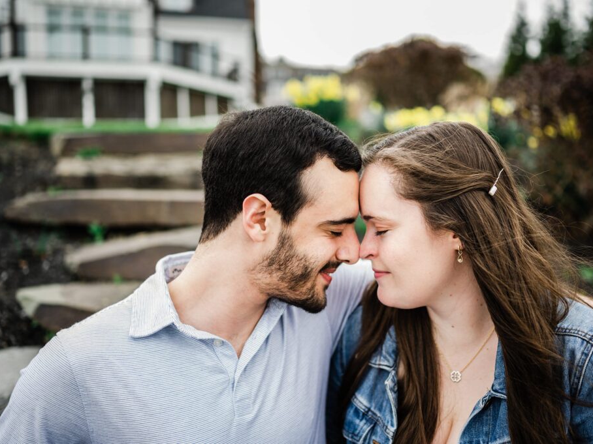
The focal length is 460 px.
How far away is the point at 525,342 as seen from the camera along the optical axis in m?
1.70

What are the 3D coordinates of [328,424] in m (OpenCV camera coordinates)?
(0.15, 0.98, 2.25)

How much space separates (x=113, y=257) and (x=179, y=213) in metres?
0.85

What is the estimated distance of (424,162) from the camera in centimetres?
182

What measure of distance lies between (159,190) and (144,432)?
12.3ft

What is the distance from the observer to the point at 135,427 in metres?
1.61

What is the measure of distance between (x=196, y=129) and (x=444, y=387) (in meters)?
6.80

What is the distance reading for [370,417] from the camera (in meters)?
2.02

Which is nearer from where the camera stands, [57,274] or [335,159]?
[335,159]

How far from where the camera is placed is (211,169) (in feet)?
6.48

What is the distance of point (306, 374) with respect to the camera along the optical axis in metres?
1.97

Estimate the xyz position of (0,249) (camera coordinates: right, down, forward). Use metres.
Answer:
(-2.54, 0.24, 4.07)

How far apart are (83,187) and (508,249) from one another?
4411 millimetres

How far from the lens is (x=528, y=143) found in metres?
4.87

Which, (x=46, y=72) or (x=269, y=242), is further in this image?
(x=46, y=72)

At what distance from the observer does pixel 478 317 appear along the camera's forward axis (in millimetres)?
2007

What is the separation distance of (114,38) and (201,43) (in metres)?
4.61

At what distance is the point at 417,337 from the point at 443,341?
113mm

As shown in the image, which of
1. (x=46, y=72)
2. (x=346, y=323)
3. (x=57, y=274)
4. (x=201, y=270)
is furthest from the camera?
(x=46, y=72)

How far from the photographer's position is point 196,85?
19681 mm

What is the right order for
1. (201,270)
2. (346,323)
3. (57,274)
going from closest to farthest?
(201,270) < (346,323) < (57,274)

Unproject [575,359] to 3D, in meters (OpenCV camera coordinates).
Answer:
(1.00, 0.49, 1.64)

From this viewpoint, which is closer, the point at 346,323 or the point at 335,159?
the point at 335,159
